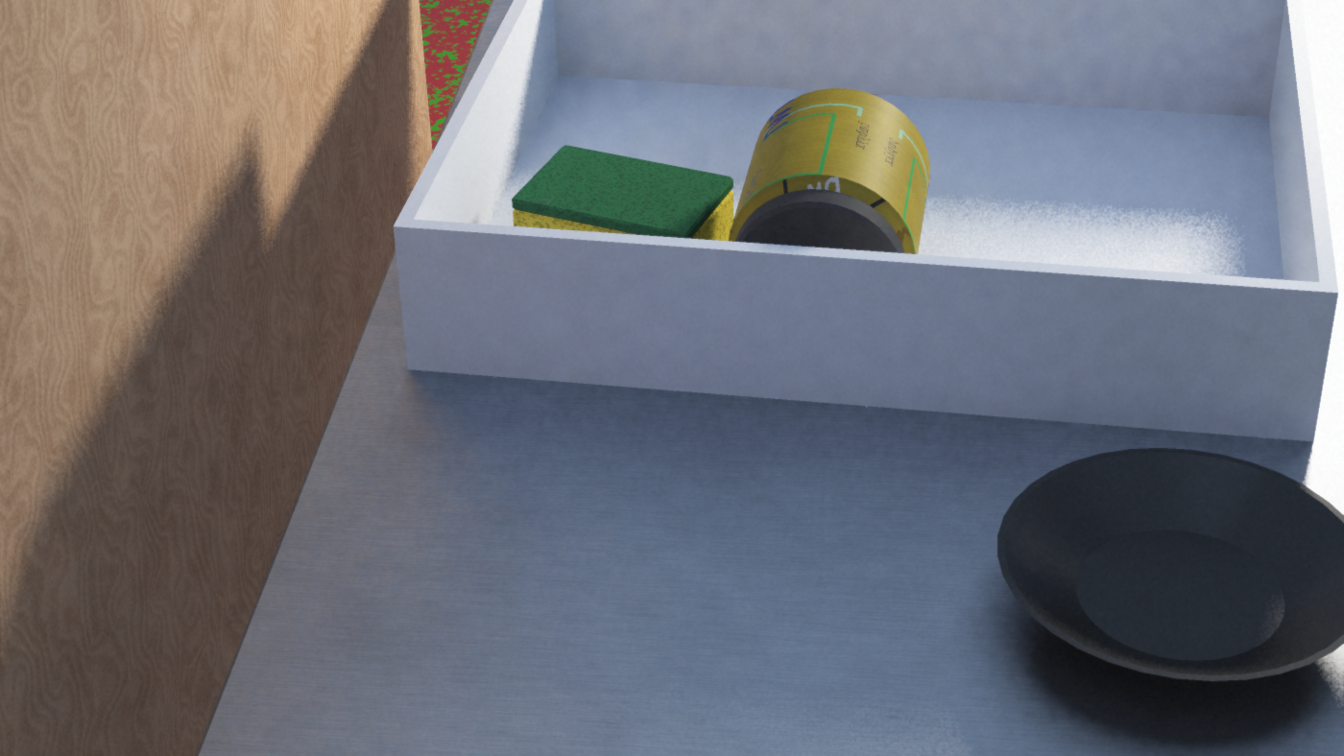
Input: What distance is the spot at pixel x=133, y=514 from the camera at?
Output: The spot at pixel x=133, y=514 is at a depth of 1044 millimetres.
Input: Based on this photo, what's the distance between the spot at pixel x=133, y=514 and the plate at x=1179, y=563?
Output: The vector from the spot at pixel x=133, y=514 to the plate at x=1179, y=563 has a length of 463 millimetres.
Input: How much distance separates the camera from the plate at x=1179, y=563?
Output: The range from the camera to the plate at x=1179, y=563 is 914 millimetres.
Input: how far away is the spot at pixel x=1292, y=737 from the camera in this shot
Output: The estimated depth of the spot at pixel x=1292, y=737 from the camera is 836 millimetres.
